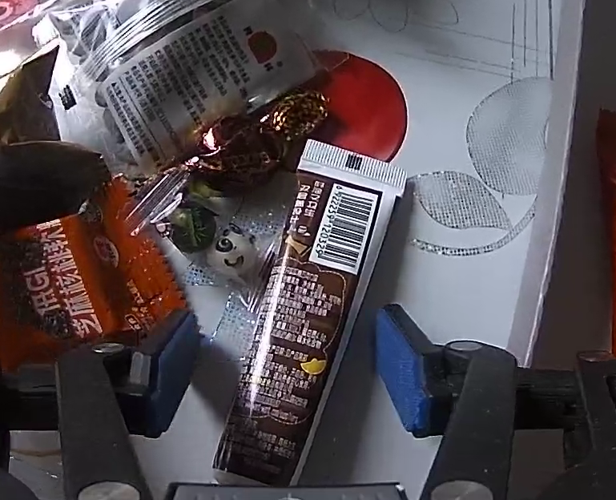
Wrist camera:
Calculate the distance from the white box at 565,142 to the brown snack bar at 304,318.

about 87 mm

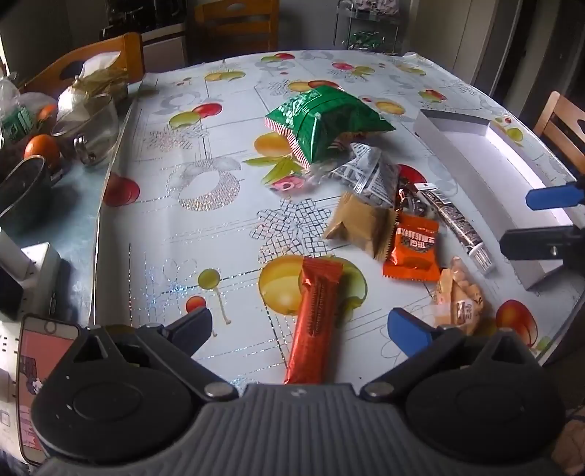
Calculate the distance from the spot at 268,269 to the red bar at 318,319.

about 65 mm

